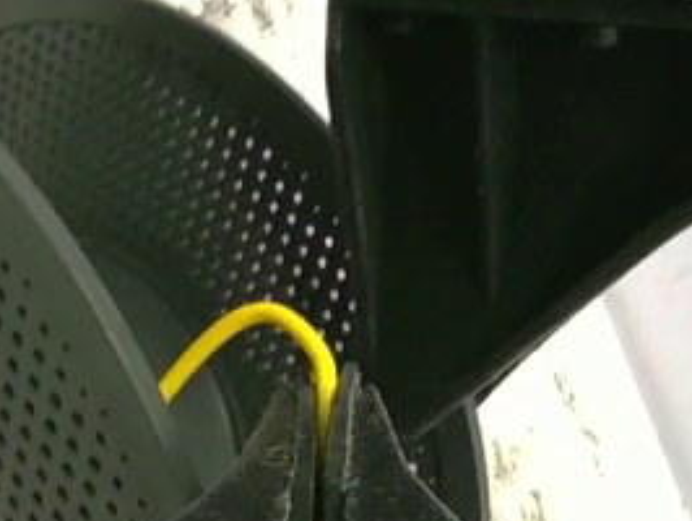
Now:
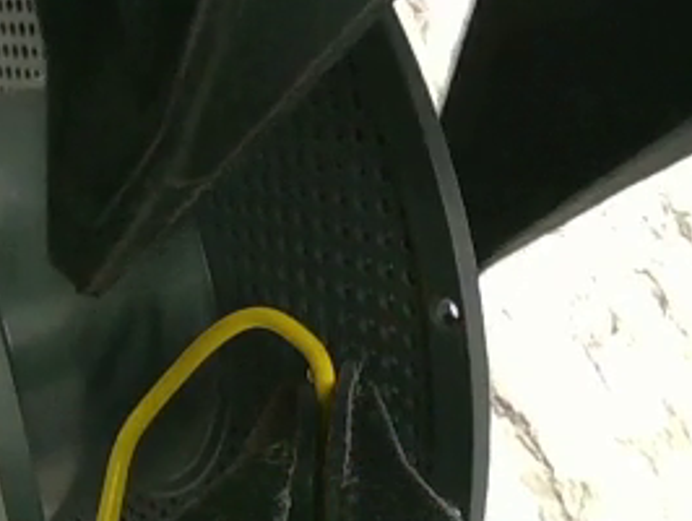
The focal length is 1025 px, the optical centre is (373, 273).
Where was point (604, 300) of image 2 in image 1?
hidden
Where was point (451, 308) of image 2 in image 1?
moved
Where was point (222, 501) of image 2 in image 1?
on the gripper
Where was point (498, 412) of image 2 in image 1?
hidden
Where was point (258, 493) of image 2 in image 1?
on the gripper
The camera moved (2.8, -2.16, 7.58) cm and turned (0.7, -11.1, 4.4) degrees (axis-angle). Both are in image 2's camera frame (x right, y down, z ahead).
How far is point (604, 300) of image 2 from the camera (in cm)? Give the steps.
Same point in image 1: hidden, so can't triangulate
Depth by eye ≈ 45.0 cm
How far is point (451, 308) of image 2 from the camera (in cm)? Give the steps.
Same point in image 1: it moved, so can't triangulate
Depth by eye ≈ 13.6 cm
